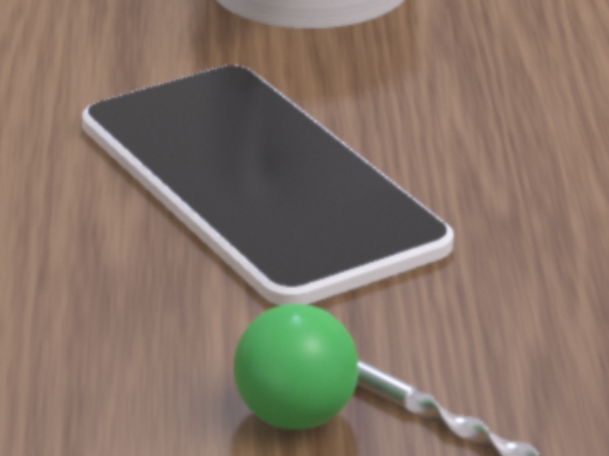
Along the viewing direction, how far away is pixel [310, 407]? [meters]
About 0.720 meters.
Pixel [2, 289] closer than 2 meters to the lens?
Yes.
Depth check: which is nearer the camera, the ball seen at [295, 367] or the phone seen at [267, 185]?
The ball.
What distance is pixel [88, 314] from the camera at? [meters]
About 0.795 meters.
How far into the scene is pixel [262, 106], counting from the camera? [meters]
About 0.905 meters.
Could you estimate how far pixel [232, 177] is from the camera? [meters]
About 0.858 meters.
